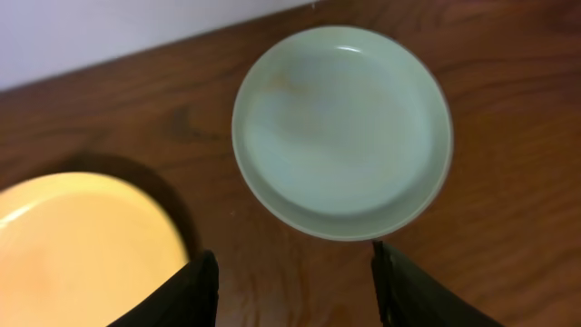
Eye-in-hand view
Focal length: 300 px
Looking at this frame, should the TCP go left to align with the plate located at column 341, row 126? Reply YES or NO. NO
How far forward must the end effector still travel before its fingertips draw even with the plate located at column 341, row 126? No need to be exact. 7 inches more.
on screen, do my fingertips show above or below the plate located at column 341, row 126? The fingertips appear below the plate located at column 341, row 126 in the photo.
